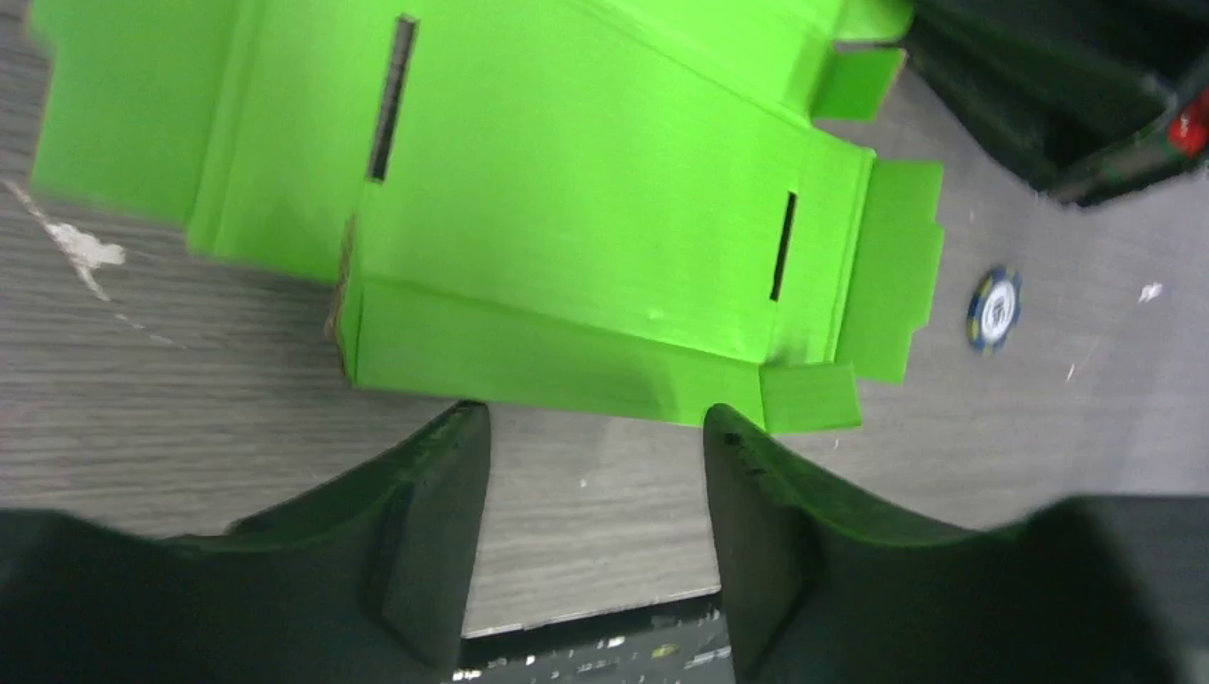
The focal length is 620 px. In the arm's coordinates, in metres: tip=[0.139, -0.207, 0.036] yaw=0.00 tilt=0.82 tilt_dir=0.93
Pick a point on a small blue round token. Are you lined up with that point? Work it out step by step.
Small blue round token: at (993, 319)
Going straight down, the gripper lands at: (571, 406)
Gap right in the picture ≈ 0.222 m
Gap up in the picture ≈ -0.003 m
Picture right, in the arm's axes = (cos(yaw), sin(yaw)) = (cos(0.00), sin(0.00)) = (1.000, 0.000)
Picture up, in the arm's axes = (-sin(yaw), cos(yaw)) = (0.000, 1.000)
Move = gap right × picture right + gap up × picture up = 0.222 × (1.000, 0.000) + (-0.003) × (0.000, 1.000) = (0.222, -0.003) m
Goal = tip + move = (0.139, -0.207) + (0.222, -0.003) = (0.361, -0.210) m
Length of the move = √(0.222² + (-0.003)²) = 0.222 m
Lined up (within 0.02 m)? 0.222 ≥ 0.02, so no
